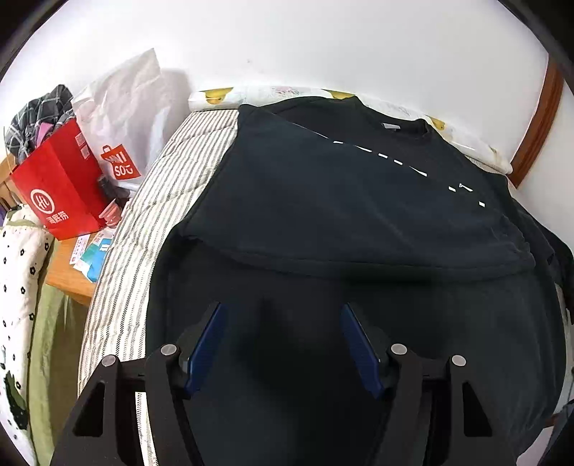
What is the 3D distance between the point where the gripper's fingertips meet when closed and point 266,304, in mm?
31

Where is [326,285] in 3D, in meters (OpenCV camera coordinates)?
(0.033, 0.028, 0.169)

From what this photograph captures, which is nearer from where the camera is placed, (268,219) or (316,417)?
(316,417)

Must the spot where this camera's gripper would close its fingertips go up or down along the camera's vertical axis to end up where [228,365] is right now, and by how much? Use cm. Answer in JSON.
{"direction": "down", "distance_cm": 4.6}

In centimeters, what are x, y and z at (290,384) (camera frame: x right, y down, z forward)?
(0.4, 9.1, 12.9)

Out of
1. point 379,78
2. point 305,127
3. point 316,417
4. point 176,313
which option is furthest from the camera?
point 379,78

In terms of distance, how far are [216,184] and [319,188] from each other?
0.11 metres

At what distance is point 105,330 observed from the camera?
14.2 centimetres

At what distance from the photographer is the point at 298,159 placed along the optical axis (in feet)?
0.81

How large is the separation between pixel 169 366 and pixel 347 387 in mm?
120

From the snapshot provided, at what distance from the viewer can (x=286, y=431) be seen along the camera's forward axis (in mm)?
106

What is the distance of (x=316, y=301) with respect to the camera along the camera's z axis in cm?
16.2

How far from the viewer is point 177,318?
0.15 meters

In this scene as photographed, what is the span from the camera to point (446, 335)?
140 mm

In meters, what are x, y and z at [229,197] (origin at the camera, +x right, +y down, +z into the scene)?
(-0.052, -0.050, 0.202)

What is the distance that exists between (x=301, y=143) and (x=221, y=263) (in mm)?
189

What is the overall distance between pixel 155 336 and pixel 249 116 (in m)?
0.30

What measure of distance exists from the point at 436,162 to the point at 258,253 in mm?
357

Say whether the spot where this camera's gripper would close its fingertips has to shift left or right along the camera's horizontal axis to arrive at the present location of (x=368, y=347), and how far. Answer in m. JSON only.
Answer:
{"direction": "right", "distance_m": 0.034}

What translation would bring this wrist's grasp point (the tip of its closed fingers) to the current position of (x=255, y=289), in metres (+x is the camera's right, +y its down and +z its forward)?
(-0.021, -0.005, 0.033)

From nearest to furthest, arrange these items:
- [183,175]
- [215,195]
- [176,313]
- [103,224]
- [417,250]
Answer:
1. [176,313]
2. [417,250]
3. [215,195]
4. [183,175]
5. [103,224]

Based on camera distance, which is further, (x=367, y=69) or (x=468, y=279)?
(x=367, y=69)

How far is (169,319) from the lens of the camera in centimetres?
14.7

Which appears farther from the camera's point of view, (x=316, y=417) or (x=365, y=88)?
(x=365, y=88)

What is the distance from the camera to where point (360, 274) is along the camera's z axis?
173 mm

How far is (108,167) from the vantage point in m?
0.36

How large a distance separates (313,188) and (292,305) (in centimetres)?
12.8
